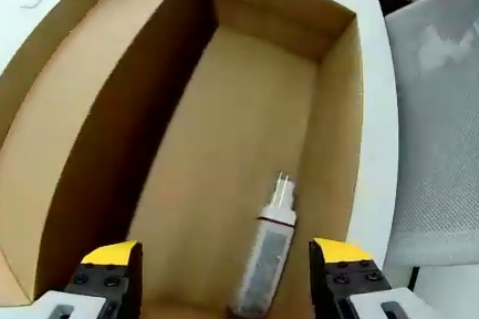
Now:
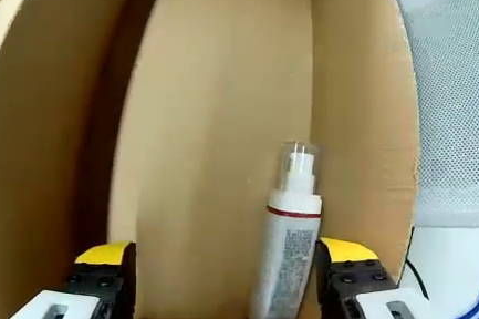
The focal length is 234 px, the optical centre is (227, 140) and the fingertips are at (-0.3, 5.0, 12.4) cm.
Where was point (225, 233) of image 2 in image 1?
[222, 234]
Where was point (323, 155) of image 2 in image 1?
[303, 184]
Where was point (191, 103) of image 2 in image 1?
[214, 137]
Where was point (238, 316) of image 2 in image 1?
[220, 301]
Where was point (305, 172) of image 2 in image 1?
[287, 193]
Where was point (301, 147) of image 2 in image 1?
[285, 176]
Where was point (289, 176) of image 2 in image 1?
[274, 196]
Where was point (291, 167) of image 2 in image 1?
[276, 189]
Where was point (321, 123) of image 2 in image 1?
[307, 160]
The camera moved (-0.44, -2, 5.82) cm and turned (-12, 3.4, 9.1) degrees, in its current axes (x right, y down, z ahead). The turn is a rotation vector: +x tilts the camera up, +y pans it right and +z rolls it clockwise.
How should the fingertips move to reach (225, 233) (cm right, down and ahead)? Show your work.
Match in image 1: (222, 234)
Lens distortion: small
With the camera's turn undone = (222, 234) rotated by (12, -3.4, -9.1) degrees = (219, 182)
Parallax in y = 182 − 233 = -51 px
Pixels from centre = 182 − 140 = 42 px
Depth = (focal length × move down − pixels from centre × move ahead) ÷ parallax = (234 × (-2) − 42 × 5.82) ÷ (-51) = (-468 − 244.44) ÷ (-51) = -712.44 ÷ (-51) = 14.0 cm
Right of the camera ≈ -0.1 cm
Down from the camera ≈ 5.9 cm
From the fingertips = (right, down, depth) − fingertips = (-0.1, 5.9, 14.0) − (-0.3, 5.0, 12.4) = (0.2, 0.9, 1.6) cm
Would closing now pinch that exact spot? no
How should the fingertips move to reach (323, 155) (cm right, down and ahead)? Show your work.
Match in image 1: (303, 184)
Lens distortion: small
With the camera's turn undone = (303, 184) rotated by (12, -3.4, -9.1) degrees = (289, 123)
Parallax in x = 289 − 323 = -34 px
Pixels from centre = 289 − 227 = 62 px
Depth = (focal length × move right − pixels from centre × move ahead) ÷ parallax = (234 × (-0.44) − 62 × 5.82) ÷ (-34) = (-102.96 − 360.84) ÷ (-34) = -463.8 ÷ (-34) = 13.6 cm
Right of the camera ≈ 6.0 cm
Down from the camera ≈ 0.9 cm
From the fingertips = (right, down, depth) − fingertips = (6.0, 0.9, 13.6) − (-0.3, 5.0, 12.4) = (6.3, -4.1, 1.2) cm
Would closing now pinch that exact spot? no
